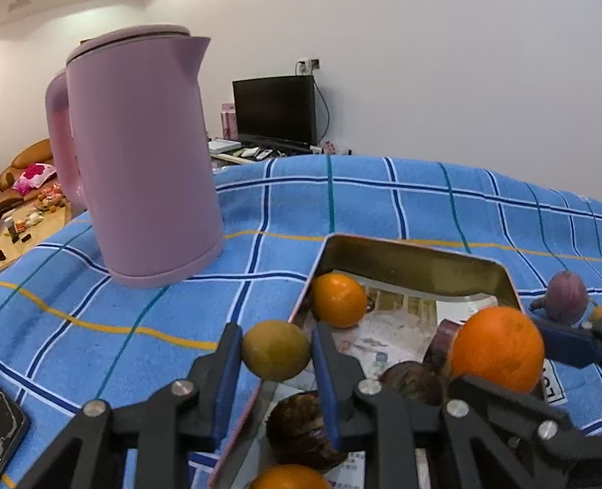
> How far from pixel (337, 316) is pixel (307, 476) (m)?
0.110
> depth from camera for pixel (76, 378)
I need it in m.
0.146
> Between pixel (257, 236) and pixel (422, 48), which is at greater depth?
pixel (422, 48)
